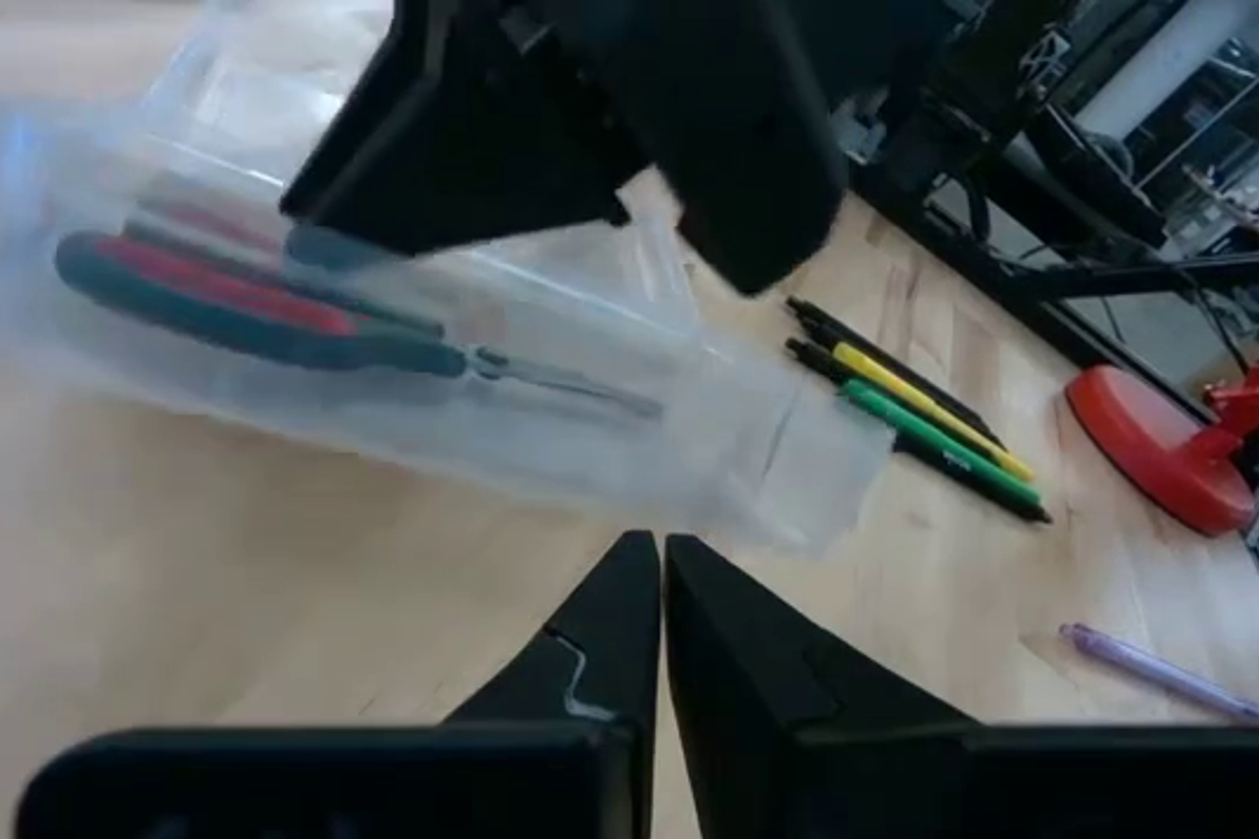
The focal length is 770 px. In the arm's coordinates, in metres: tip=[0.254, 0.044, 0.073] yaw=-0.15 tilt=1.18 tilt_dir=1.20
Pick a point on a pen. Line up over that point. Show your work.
Pen: pixel (1095, 644)
Spot straight below the gripper: (473, 747)
Error right in the picture ~ 0.236 m
Error up in the picture ~ 0.079 m
Picture right, in the arm's axes = (cos(yaw), sin(yaw)) = (cos(-0.15), sin(-0.15)) = (0.989, -0.149)
Picture up, in the arm's axes = (-sin(yaw), cos(yaw)) = (0.149, 0.989)
Move = error right * picture right + error up * picture up = 0.236 * (0.989, -0.149) + 0.079 * (0.149, 0.989) = (0.245, 0.043) m
Target = tip + move = (0.254, 0.044) + (0.245, 0.043) = (0.499, 0.087) m
Length of the move = sqrt(0.245**2 + 0.043**2) = 0.249 m
Lined up to begin with (within 0.02 m)? 0.249 >= 0.02, so no
